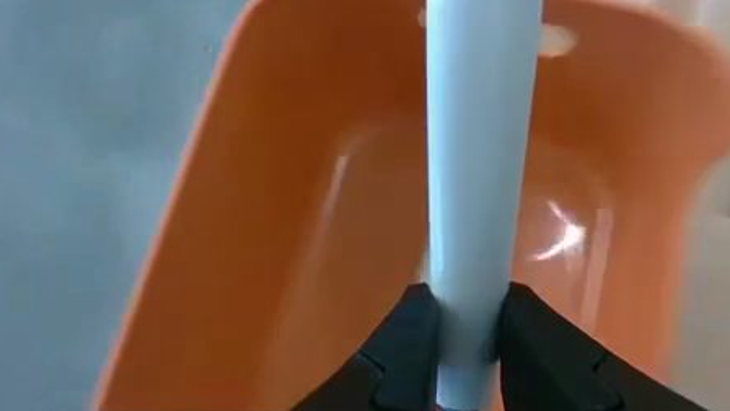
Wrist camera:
Out of the point at <662, 159> and the red bin at <274, 248>, closest to the camera is the point at <662, 159>.
The actual distance between the point at <142, 309> and the point at <662, 159> is close to six inches.
The camera is separated from the point at <142, 309> by five inches.
The scene depth at the point at <180, 263> is five inches.
The Euclidean distance from the red bin at <274, 248> to the point at <25, 7> measures fifty-six inches.
A straight line from the point at <48, 340> to the point at <180, 263> would be forty-four inches long.
The scene depth at the point at <228, 354> is seven inches.
The depth of the point at <48, 340> is forty-two inches.
